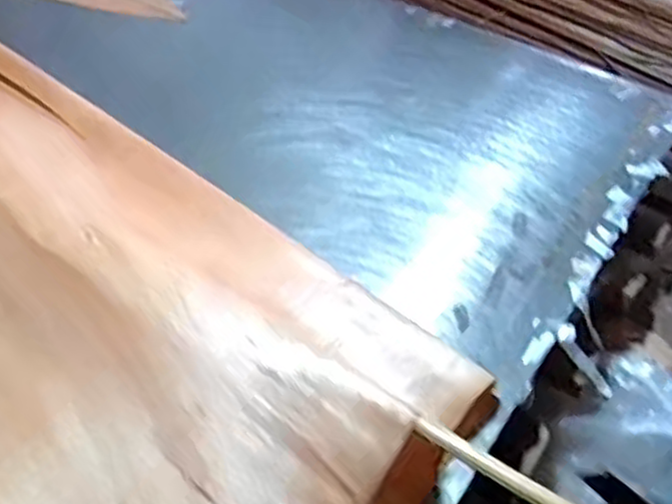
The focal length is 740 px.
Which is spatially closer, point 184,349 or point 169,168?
point 184,349

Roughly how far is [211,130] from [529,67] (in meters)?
0.41

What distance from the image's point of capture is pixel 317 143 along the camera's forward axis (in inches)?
33.32

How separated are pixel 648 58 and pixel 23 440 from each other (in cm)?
139.2

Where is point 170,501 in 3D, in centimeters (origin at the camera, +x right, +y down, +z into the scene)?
(-11.8, 17.9, 55.4)

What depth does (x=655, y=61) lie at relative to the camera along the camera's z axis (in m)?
1.50

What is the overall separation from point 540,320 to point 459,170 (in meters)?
0.20

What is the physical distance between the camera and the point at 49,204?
689 mm

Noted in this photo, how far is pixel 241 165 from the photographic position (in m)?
0.84

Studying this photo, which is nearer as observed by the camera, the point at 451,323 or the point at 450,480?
the point at 450,480

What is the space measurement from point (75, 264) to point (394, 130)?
1.269 ft

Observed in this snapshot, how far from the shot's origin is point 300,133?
0.86m

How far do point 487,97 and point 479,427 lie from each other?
1.402ft

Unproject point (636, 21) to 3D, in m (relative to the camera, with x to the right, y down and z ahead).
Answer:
(0.627, -0.481, 1.485)

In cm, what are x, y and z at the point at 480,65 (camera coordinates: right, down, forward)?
(18.7, -24.2, 93.6)

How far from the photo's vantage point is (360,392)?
0.54 meters

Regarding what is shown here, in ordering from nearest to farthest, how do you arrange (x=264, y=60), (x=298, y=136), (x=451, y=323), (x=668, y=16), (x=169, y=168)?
(x=451, y=323) < (x=169, y=168) < (x=298, y=136) < (x=264, y=60) < (x=668, y=16)

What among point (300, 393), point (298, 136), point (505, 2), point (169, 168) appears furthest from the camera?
point (505, 2)

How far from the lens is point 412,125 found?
2.798 ft

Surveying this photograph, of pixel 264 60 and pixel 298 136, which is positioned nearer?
pixel 298 136

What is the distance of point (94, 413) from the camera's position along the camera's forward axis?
1.954 ft

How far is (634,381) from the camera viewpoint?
783mm

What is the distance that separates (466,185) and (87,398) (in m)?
0.43
